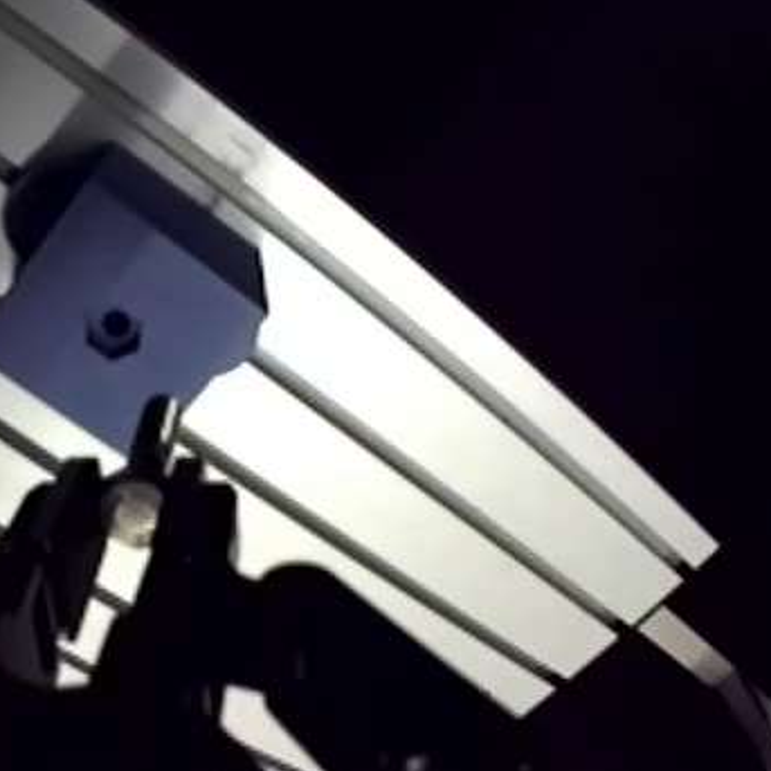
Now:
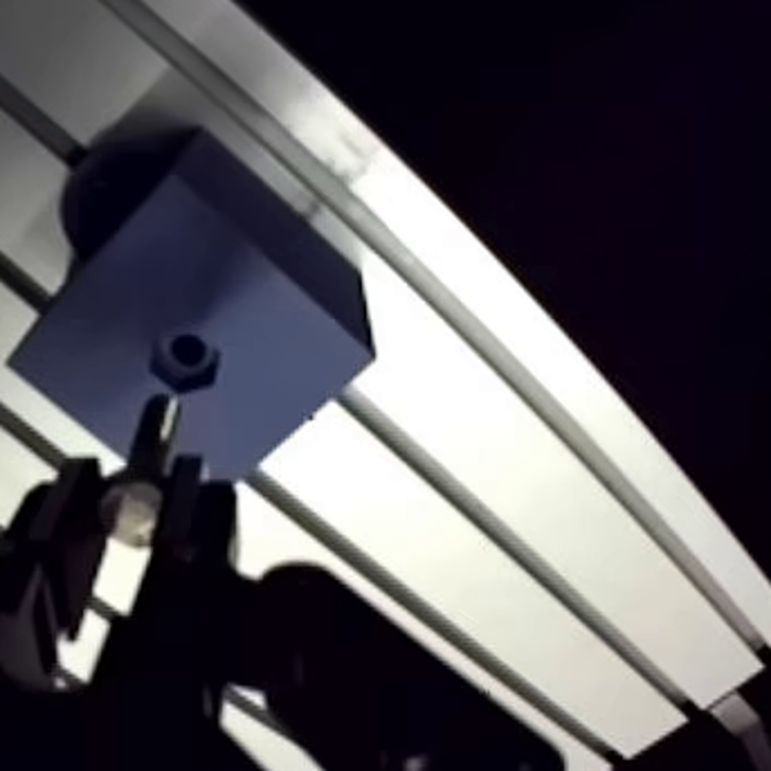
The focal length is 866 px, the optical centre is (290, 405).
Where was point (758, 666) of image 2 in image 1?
[677, 580]
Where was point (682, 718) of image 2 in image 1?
[612, 636]
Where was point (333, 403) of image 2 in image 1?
[245, 362]
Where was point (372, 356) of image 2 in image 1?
[265, 313]
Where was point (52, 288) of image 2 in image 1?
[1, 289]
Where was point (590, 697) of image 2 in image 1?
[520, 621]
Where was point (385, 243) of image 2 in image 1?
[277, 223]
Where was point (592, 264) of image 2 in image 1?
[512, 238]
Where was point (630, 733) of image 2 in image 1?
[567, 655]
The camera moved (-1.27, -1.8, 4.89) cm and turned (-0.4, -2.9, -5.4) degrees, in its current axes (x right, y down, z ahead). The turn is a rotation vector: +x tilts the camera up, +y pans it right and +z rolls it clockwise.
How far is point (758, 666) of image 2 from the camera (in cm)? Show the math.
Match in image 1: (677, 580)
Lens distortion: too large to triangulate
Depth ≈ 38.1 cm
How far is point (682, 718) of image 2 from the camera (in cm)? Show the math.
Match in image 1: (612, 636)
Lens distortion: too large to triangulate
Depth ≈ 39.9 cm
